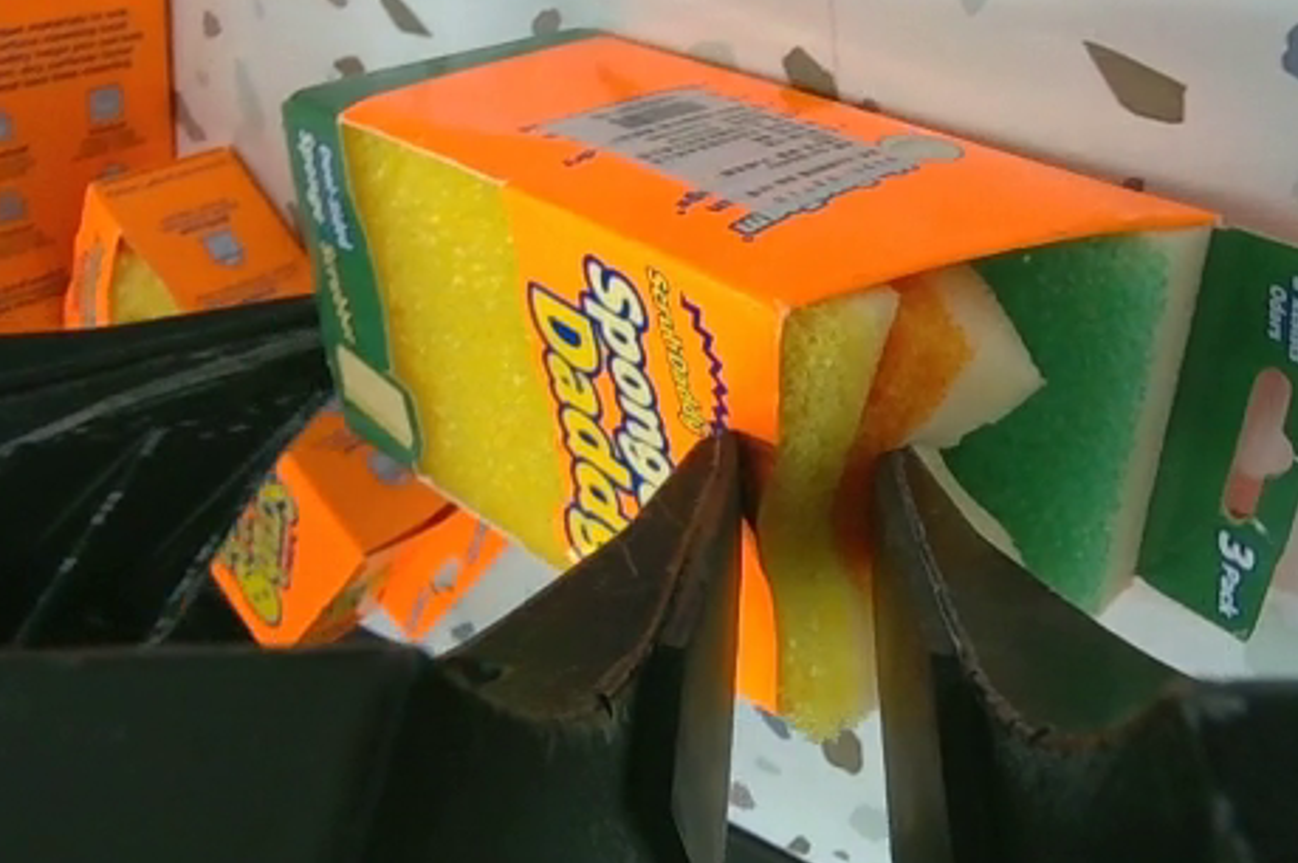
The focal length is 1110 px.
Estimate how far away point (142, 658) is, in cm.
3.5
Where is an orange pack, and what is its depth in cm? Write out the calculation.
Position in the image: (179, 238)
Edge pixels: (74, 252), (280, 218)
Size in the image = sqrt((280 - 74)**2 + (252 - 218)**2) = 209 px
Physical size ~ 5.9 cm
Distance from the camera = focal length * physical size / size in the image = 1110 * 5.9 / 209 = 31.3 cm
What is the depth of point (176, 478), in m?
0.208
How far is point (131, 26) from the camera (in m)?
0.320
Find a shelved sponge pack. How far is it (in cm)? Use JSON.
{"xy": [599, 252], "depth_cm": 14.5}
